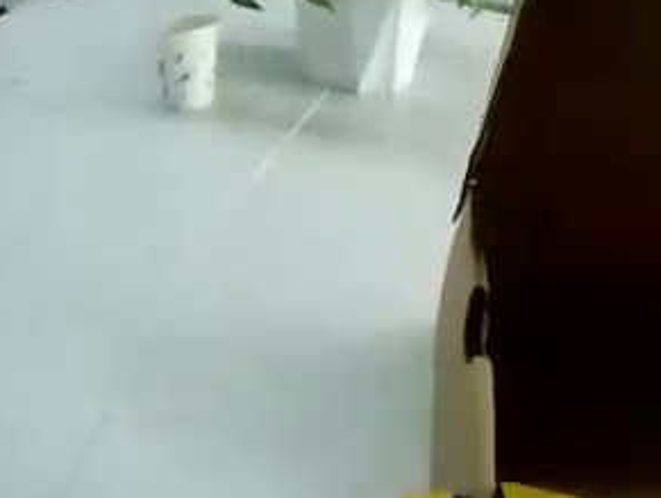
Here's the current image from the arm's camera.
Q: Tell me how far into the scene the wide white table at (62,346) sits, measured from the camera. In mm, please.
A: Approximately 241 mm
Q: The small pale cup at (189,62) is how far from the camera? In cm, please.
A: Approximately 41.6 cm
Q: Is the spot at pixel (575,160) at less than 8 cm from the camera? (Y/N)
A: N
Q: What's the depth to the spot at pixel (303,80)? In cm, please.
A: Approximately 50.7 cm
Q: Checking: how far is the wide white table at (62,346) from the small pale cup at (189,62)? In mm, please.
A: Approximately 282 mm
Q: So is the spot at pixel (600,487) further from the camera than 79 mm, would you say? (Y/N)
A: Y
